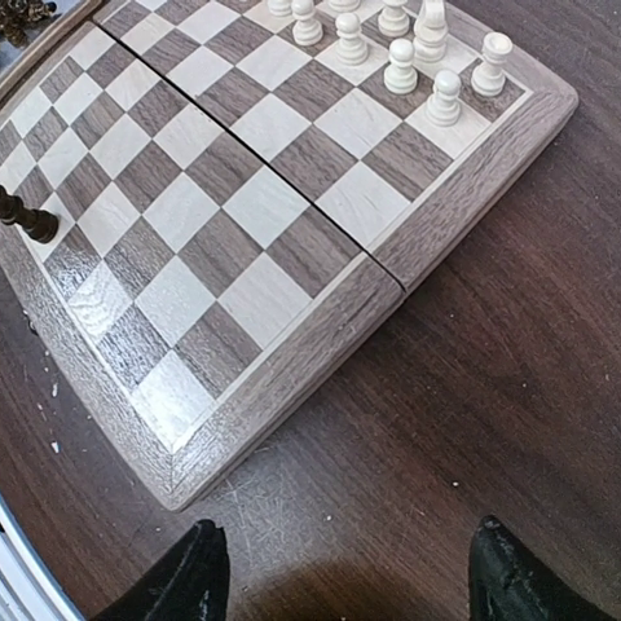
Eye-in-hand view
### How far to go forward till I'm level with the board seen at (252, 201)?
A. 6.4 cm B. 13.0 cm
B

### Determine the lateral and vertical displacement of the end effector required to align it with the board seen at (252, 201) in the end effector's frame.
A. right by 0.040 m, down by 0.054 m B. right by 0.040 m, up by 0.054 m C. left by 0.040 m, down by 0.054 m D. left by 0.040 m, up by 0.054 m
D

